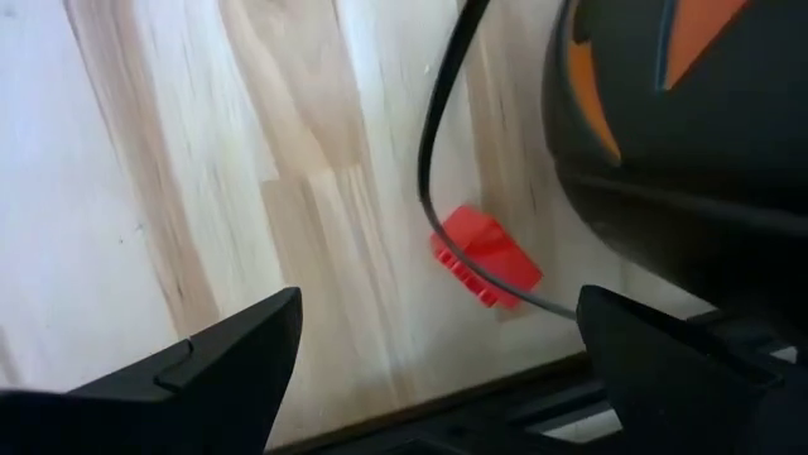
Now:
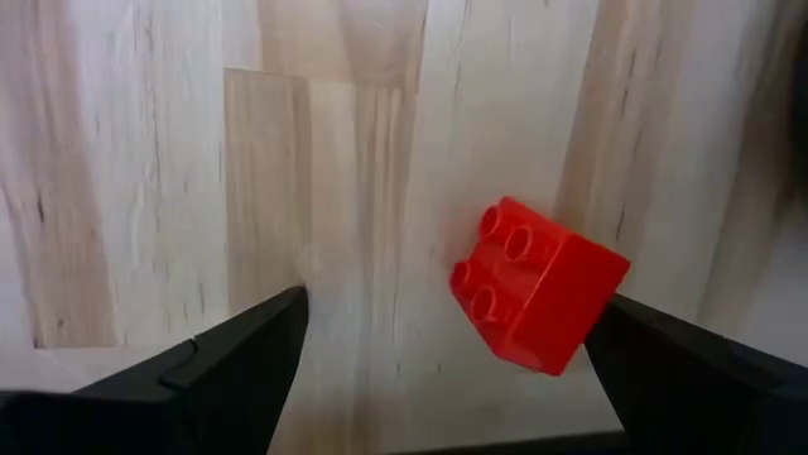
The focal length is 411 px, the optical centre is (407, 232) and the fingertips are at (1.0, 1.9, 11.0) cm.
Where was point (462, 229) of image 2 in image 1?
[425, 231]
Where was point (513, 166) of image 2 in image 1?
[444, 183]
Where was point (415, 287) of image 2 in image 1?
[406, 280]
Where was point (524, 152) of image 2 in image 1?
[448, 172]
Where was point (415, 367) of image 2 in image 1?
[424, 335]
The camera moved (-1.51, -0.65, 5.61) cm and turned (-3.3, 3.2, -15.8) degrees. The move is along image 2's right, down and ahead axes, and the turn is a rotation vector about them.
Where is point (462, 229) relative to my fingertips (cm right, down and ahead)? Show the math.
In image 1: (425, 231)
Lens distortion: small
Without the rotation = (425, 231) rotated by (3.3, -3.2, 15.8) degrees = (405, 209)
Shift in x = 405 - 462 = -57 px
Pixels from centre = 405 - 407 = -2 px
Depth = (focal length * move right - pixels from centre * move ahead) / shift = (411 * (-1.51) - (-2) * 5.61) / (-57) = (-620.61 - (-11.22)) / (-57) = -609.39 / (-57) = 10.7 cm
Right of the camera = (x - centre x) * depth / focal length = (462 - 407) * 10.7 / 411 = 1.4 cm
Down from the camera = (y - centre y) * depth / focal length = (229 - 232) * 10.7 / 411 = -0.1 cm
Offset = (right, down, depth) - fingertips = (1.4, -0.1, 10.7) - (1.0, 1.9, 11.0) = (0.4, -2.0, -0.3) cm
Would closing now pinch that exact spot? no
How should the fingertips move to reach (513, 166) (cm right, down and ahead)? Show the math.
In image 1: (444, 183)
Lens distortion: small
Without the rotation = (444, 183) rotated by (3.3, -3.2, 15.8) degrees = (437, 168)
Shift in x = 437 - 513 = -76 px
Pixels from centre = 437 - 407 = 30 px
Depth = (focal length * move right - pixels from centre * move ahead) / shift = (411 * (-1.51) - 30 * 5.61) / (-76) = (-620.61 - 168.3) / (-76) = -788.91 / (-76) = 10.4 cm
Right of the camera = (x - centre x) * depth / focal length = (513 - 407) * 10.4 / 411 = 2.7 cm
Down from the camera = (y - centre y) * depth / focal length = (166 - 232) * 10.4 / 411 = -1.7 cm
Offset = (right, down, depth) - fingertips = (2.7, -1.7, 10.4) - (1.0, 1.9, 11.0) = (1.7, -3.6, -0.6) cm
Would closing now pinch that exact spot? no
